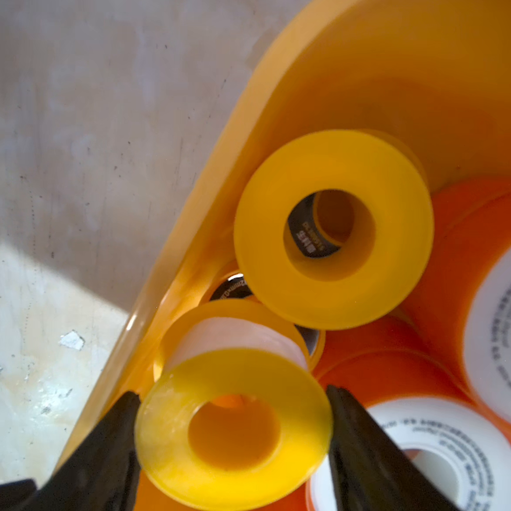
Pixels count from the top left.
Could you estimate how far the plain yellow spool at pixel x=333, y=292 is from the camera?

About 3.8 inches.

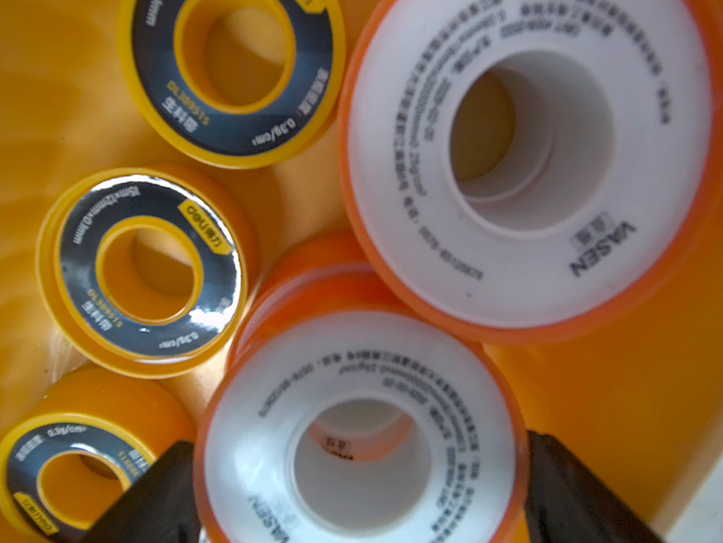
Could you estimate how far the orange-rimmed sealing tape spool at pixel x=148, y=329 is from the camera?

About 4.7 inches.

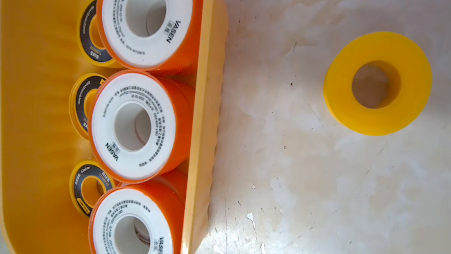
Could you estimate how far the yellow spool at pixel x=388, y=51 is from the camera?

About 5.9 inches.

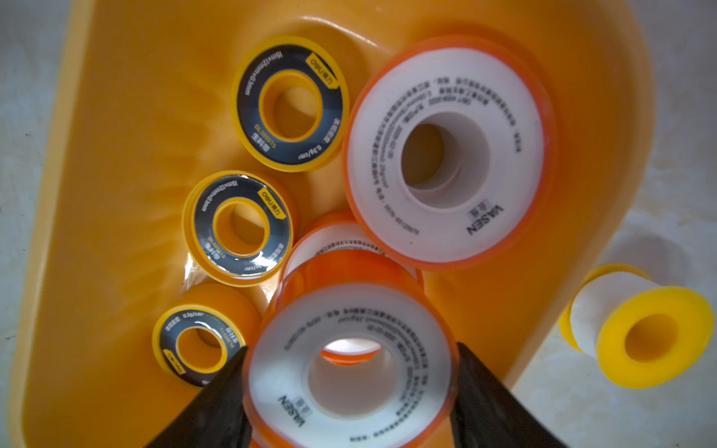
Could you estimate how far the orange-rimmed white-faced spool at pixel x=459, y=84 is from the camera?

About 3.4 inches.

